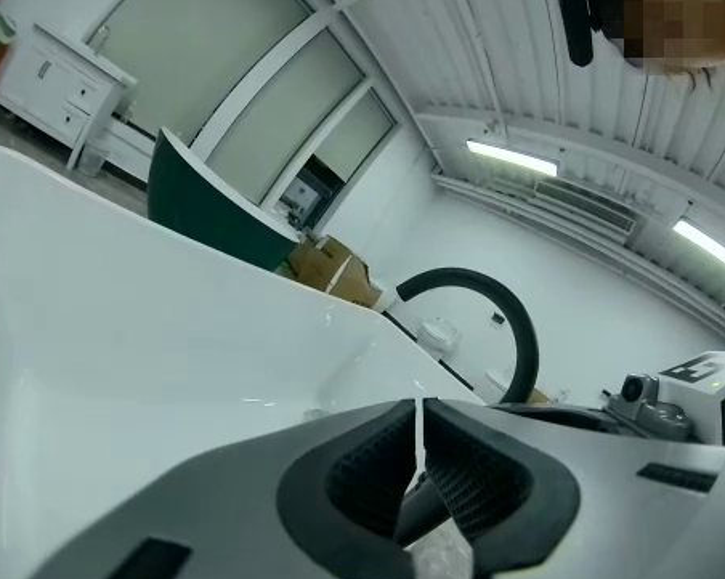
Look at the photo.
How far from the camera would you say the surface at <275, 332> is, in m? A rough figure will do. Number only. 0.83
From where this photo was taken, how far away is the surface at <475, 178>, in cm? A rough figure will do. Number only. 348
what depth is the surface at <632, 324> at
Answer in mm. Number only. 1768
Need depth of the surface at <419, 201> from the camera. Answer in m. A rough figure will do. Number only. 3.99
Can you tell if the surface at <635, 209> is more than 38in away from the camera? yep
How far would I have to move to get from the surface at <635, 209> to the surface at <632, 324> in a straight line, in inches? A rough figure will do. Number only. 57
